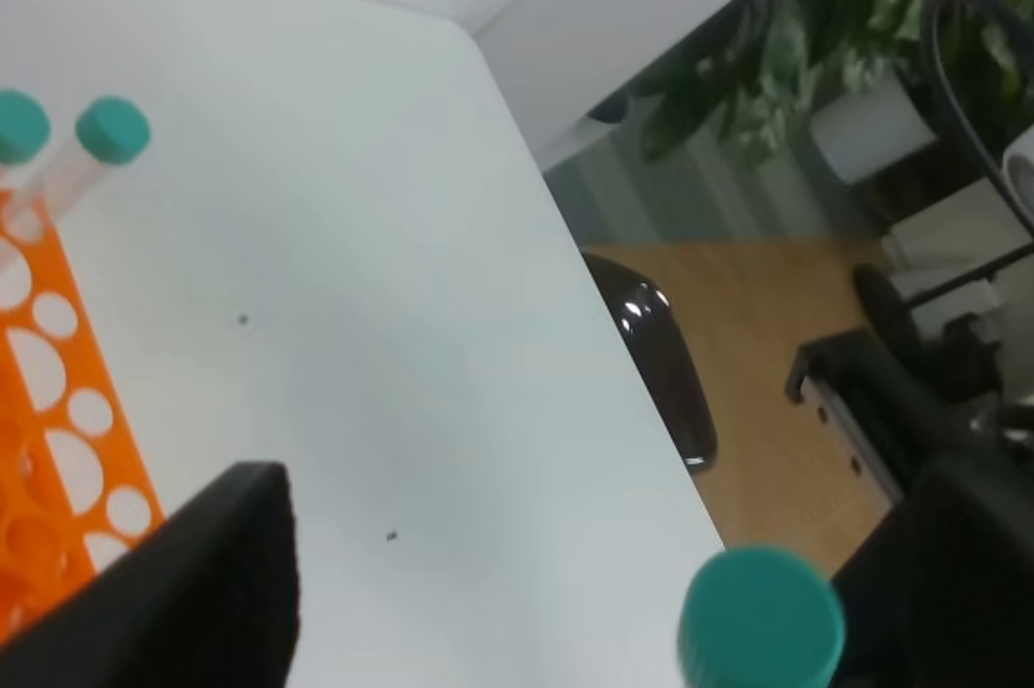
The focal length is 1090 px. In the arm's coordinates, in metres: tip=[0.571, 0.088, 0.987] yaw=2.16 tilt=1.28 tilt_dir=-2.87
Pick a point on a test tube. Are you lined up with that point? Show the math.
Test tube: at (112, 132)
Spot straight below the gripper: below the image
Error right in the image ~ -0.016 m
Error up in the image ~ 0.223 m
Image right, in the arm's axes = (cos(yaw), sin(yaw)) = (cos(2.16), sin(2.16)) = (-0.556, 0.831)
Image up, in the arm's axes = (-sin(yaw), cos(yaw)) = (-0.831, -0.556)
Move = error right * image right + error up * image up = -0.016 * (-0.556, 0.831) + 0.223 * (-0.831, -0.556) = (-0.176, -0.137) m
New position = tip + move = (0.571, 0.088) + (-0.176, -0.137) = (0.395, -0.049) m
Distance to move = sqrt((-0.176)**2 + (-0.137)**2) = 0.223 m
Lined up (within 0.02 m)? 0.223 >= 0.02, so no
